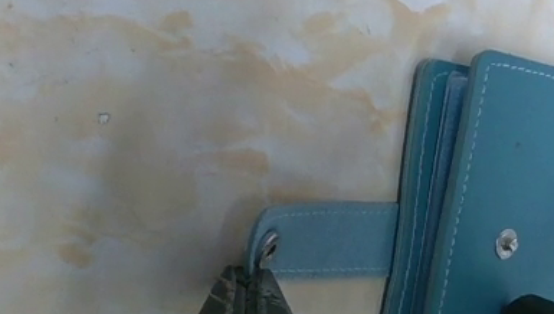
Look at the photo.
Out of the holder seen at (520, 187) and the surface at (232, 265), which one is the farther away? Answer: holder seen at (520, 187)
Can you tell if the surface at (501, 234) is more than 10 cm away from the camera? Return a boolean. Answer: true
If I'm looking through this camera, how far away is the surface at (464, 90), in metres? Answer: 0.173
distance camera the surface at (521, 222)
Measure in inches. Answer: 7.2
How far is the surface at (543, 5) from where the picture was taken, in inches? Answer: 8.0
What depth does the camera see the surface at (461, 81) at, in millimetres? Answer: 173
